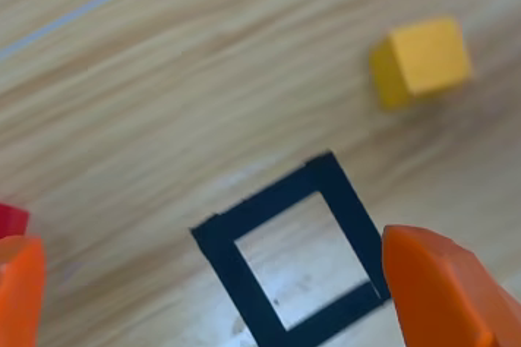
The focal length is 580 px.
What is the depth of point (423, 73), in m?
0.330
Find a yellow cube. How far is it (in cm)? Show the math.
Location: (420, 62)
Edge pixels: (408, 26), (430, 96)
Span in pixels = sqrt((430 - 408)**2 + (96 - 26)**2) = 73 px
True span ~ 4.2 cm
Depth = focal length * true span / span in pixels = 580 * 4.2 / 73 = 33.4 cm
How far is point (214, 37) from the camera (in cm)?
36.4
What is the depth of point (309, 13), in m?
0.368
